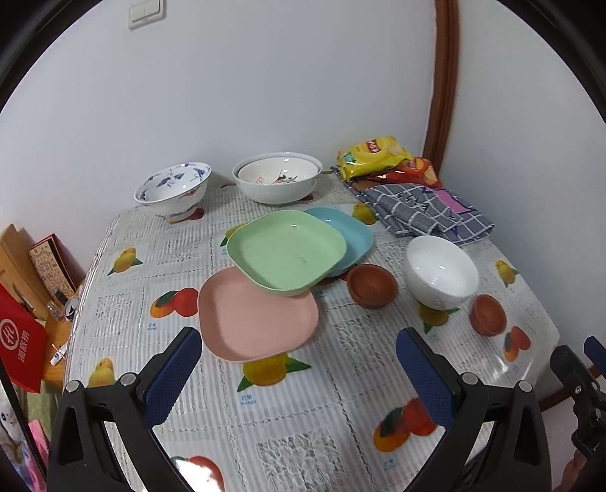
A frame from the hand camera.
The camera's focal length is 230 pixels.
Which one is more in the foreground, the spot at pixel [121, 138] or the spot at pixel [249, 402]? the spot at pixel [249, 402]
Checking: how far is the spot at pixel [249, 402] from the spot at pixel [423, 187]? approximately 53.3 cm
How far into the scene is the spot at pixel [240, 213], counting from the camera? approximately 46.2 cm
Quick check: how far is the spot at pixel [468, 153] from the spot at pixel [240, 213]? approximately 68.0 cm
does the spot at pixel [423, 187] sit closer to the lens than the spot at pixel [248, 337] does no
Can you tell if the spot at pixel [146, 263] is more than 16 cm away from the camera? yes
